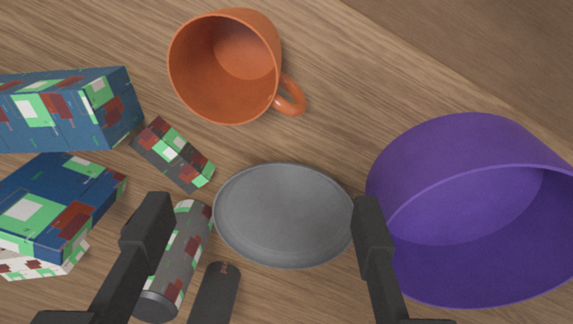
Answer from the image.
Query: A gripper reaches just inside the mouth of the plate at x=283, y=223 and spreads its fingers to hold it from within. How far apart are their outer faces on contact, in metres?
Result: 0.168
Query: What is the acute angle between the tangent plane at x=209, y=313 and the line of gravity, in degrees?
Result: 0
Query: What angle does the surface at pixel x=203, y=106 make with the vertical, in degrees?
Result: 2
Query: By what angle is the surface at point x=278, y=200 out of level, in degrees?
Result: 0
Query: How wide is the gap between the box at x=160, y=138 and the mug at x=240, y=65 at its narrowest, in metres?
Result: 0.088
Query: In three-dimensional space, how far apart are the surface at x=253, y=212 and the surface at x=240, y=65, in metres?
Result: 0.183
